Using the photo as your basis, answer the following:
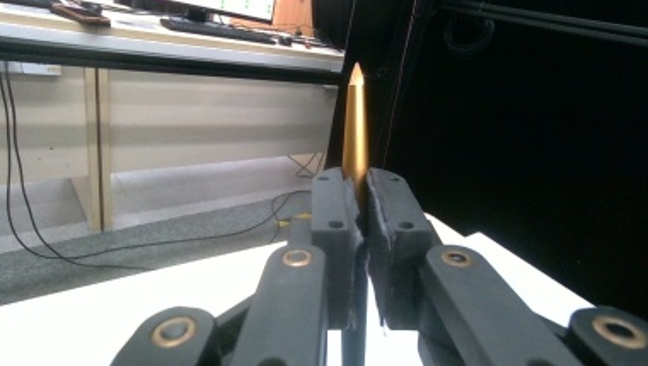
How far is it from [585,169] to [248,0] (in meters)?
1.397

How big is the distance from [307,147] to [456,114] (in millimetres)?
773

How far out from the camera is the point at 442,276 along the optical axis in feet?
0.220

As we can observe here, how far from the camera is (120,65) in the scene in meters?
0.815

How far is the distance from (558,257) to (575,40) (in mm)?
653

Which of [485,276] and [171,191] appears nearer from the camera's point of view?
[485,276]

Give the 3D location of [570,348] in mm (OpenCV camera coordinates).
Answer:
(39, 26, 59)

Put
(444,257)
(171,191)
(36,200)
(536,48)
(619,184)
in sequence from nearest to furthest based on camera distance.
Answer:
(444,257) < (619,184) < (536,48) < (36,200) < (171,191)

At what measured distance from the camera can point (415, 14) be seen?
125.5 cm

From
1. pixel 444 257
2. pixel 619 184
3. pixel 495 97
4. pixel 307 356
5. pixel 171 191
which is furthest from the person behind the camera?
pixel 171 191

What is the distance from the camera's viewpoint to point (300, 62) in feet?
4.941

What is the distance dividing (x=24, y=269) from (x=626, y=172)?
1.783m

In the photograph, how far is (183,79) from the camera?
4.332ft

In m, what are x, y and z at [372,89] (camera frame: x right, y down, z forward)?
(0.184, -0.356, 1.393)

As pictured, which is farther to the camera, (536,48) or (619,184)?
(536,48)

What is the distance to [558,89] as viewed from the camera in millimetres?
1100

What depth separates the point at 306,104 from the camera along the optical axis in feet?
5.762

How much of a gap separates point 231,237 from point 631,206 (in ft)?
4.429

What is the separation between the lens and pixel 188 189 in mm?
1748

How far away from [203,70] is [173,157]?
2.007 ft

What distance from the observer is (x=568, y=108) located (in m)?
1.081

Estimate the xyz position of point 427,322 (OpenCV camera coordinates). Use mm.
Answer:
(21, 28, 76)

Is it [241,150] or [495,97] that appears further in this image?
[241,150]
